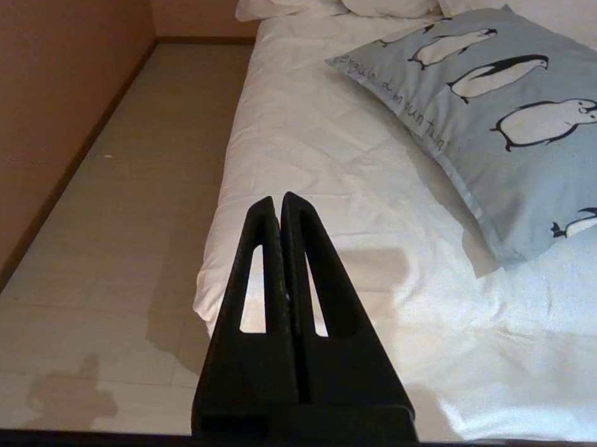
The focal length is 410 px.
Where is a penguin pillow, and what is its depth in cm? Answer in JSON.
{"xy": [517, 159], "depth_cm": 48.9}
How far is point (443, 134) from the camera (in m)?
0.585
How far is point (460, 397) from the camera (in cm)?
45.0
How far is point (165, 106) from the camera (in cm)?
184.2
